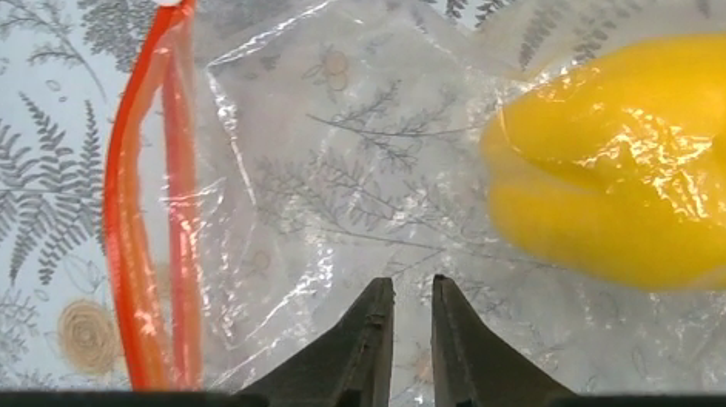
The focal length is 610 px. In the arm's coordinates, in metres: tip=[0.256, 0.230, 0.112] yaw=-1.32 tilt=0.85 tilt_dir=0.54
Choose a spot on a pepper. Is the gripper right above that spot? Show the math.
Pepper: pixel (637, 167)
Where the gripper would land: (489, 245)
Gap right in the picture ≈ 0.052 m
Gap up in the picture ≈ 0.030 m
Picture right, in the arm's axes = (cos(yaw), sin(yaw)) = (cos(-1.32), sin(-1.32)) = (0.248, -0.969)
Picture up, in the arm's axes = (-sin(yaw), cos(yaw)) = (0.969, 0.248)
Move = gap right × picture right + gap up × picture up = 0.052 × (0.248, -0.969) + 0.030 × (0.969, 0.248) = (0.042, -0.043) m
Target = tip + move = (0.256, 0.230) + (0.042, -0.043) = (0.298, 0.187) m
Length of the move = √(0.042² + (-0.043)²) = 0.060 m
Lined up (within 0.02 m)? 0.060 ≥ 0.02, so no
